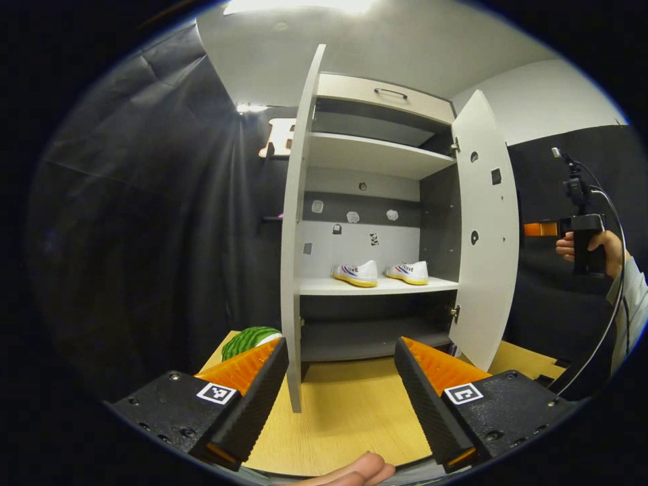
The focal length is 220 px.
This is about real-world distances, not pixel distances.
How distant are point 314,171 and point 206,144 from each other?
0.521 meters

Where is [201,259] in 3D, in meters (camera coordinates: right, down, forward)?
(-0.537, 0.079, 0.833)

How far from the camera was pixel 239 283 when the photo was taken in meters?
1.021

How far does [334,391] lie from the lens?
1.403ft

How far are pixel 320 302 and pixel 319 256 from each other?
0.591ft

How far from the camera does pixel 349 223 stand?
74.5cm

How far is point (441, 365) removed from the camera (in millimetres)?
91

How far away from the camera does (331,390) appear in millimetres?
435

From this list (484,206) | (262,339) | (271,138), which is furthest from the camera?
(271,138)

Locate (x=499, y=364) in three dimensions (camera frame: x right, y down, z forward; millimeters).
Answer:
(591, 480, 435)

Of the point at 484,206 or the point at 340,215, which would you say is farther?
the point at 340,215

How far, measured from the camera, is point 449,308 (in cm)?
53.1

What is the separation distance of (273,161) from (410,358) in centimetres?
111.9

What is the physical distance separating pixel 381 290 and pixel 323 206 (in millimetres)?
390

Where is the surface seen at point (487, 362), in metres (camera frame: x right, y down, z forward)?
(0.373, 0.319, 0.316)

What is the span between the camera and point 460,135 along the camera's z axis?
19.25 inches

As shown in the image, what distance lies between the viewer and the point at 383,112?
0.548 m

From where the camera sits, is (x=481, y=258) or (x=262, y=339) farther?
(x=262, y=339)

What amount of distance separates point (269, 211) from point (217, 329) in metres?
0.707

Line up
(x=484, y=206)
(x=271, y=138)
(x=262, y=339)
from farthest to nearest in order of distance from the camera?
(x=271, y=138), (x=262, y=339), (x=484, y=206)

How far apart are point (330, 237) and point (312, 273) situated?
0.496ft

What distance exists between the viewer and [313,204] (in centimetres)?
72.5

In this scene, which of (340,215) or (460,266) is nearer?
(460,266)
